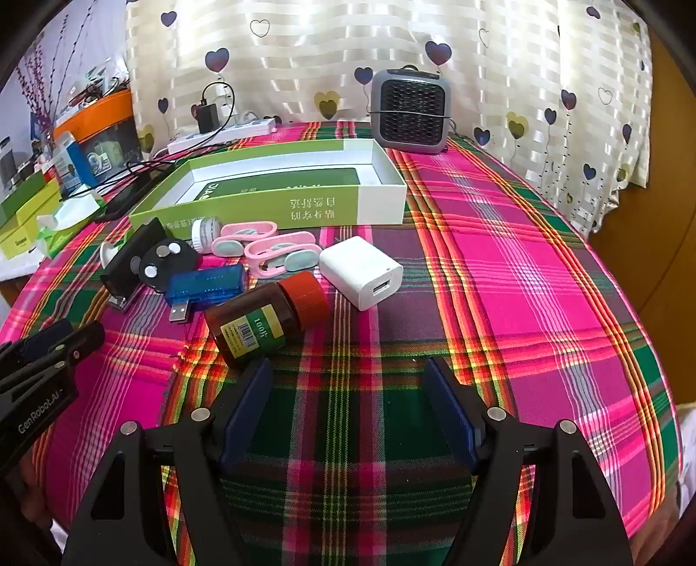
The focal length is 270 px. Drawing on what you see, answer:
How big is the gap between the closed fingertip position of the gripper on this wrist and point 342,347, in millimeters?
10

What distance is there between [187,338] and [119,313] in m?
0.076

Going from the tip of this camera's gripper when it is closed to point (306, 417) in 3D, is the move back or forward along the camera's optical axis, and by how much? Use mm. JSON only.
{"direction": "back", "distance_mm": 23}

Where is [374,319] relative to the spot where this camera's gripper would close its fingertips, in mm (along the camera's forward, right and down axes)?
(15, 14, -22)

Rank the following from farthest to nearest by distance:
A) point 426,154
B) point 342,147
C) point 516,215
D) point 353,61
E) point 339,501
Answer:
point 353,61
point 426,154
point 342,147
point 516,215
point 339,501

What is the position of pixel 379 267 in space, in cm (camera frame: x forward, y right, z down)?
(14.4, 1.8, -1.3)

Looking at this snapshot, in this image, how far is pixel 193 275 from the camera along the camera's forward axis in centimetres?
14.6

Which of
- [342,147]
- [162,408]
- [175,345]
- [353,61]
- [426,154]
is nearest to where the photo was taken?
[162,408]

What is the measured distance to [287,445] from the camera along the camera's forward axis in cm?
9.7

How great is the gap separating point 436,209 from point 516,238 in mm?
79

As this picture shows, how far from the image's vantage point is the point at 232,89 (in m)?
0.426

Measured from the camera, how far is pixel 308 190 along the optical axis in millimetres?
179

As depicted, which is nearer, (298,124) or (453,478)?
(453,478)

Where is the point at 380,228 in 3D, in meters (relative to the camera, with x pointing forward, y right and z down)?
(0.205, 0.027, -0.050)

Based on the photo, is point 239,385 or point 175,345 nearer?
point 239,385

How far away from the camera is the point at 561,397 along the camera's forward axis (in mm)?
102

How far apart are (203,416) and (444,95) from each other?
1.394 ft

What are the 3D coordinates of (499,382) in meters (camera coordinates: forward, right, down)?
(0.114, 0.077, 0.046)

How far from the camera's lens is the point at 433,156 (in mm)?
353

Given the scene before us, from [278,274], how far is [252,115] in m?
0.567

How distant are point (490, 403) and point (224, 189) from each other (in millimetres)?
309

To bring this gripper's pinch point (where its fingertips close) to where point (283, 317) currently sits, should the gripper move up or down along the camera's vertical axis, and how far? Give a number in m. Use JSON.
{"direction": "up", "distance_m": 0.025}

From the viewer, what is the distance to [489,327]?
138 mm

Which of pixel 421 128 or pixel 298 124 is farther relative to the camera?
pixel 298 124

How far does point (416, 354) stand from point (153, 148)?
72.3 cm

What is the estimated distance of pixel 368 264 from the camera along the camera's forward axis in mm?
146

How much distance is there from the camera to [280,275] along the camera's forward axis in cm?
16.8
